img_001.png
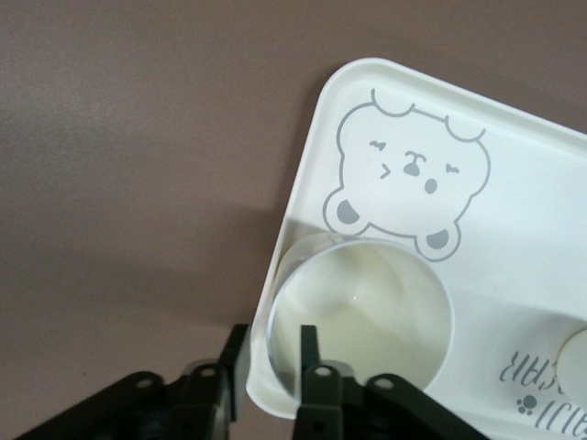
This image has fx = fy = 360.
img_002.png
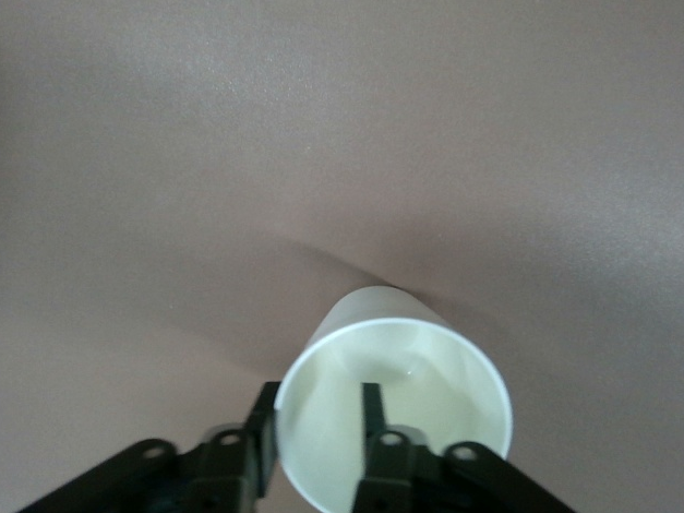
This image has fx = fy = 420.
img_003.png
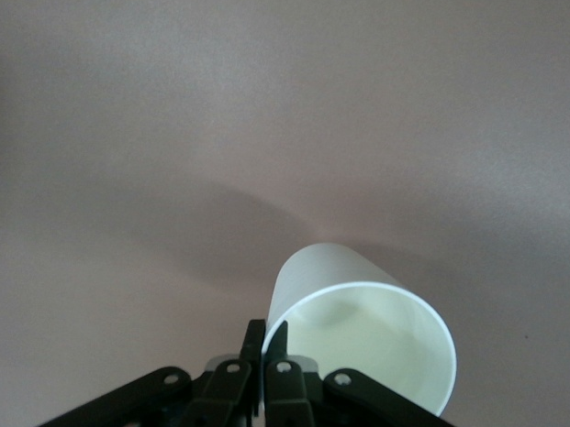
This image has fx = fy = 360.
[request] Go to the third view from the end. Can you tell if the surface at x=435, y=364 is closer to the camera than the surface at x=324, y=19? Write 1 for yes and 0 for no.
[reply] 1
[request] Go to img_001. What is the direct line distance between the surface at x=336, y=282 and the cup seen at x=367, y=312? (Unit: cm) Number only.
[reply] 2.6
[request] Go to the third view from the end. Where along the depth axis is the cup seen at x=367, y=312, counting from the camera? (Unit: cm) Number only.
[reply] 20.7
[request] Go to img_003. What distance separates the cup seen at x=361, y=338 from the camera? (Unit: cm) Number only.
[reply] 21.0
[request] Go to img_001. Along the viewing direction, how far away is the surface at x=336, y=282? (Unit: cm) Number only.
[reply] 21.9
